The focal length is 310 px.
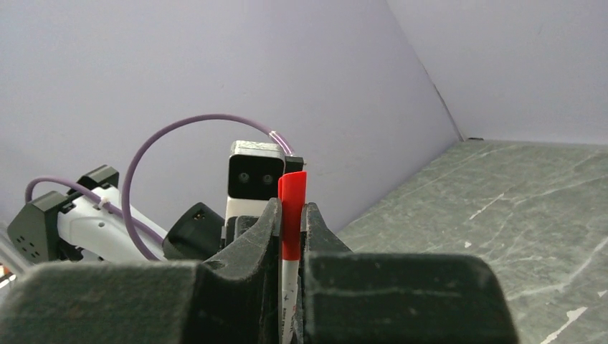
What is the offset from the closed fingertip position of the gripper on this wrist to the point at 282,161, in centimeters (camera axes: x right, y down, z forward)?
(-1.5, -2.6, 8.8)

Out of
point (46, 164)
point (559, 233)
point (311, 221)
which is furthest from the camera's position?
point (46, 164)

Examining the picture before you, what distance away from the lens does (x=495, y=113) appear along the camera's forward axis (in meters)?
0.702

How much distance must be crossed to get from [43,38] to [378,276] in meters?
0.854

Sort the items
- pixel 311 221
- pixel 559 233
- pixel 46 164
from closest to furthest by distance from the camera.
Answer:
pixel 311 221 → pixel 559 233 → pixel 46 164

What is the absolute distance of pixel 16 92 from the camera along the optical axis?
627 mm

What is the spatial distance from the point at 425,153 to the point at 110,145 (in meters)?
0.775

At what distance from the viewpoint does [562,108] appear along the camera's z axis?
554 millimetres

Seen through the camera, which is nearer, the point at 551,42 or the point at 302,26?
the point at 551,42

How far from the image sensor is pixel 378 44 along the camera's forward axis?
2.570 ft

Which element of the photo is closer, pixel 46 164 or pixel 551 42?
pixel 551 42

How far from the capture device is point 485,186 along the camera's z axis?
604 mm

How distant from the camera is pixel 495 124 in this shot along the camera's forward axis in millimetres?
727

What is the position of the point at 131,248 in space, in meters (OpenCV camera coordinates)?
(-0.190, 0.083, 0.329)

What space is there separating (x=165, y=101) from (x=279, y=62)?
0.897ft

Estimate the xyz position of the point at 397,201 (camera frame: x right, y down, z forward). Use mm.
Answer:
(215, 76, 761)

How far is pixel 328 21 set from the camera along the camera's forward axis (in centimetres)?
74.8

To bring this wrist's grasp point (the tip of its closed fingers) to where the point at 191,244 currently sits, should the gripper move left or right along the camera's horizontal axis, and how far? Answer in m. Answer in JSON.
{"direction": "left", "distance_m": 0.102}

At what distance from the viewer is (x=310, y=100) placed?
764 millimetres

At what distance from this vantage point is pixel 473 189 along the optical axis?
0.618 m

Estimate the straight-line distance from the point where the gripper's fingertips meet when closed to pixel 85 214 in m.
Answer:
0.291

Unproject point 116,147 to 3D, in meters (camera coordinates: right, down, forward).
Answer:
(-0.426, -0.050, 0.681)

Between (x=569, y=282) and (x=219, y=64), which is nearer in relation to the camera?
(x=569, y=282)

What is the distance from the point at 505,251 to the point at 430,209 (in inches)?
8.05

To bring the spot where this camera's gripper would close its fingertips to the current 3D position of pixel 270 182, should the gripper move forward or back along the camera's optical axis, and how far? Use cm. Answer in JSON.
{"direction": "forward", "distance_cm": 9.4}

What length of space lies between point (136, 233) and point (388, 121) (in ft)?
2.146

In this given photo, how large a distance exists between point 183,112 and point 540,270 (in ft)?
2.320
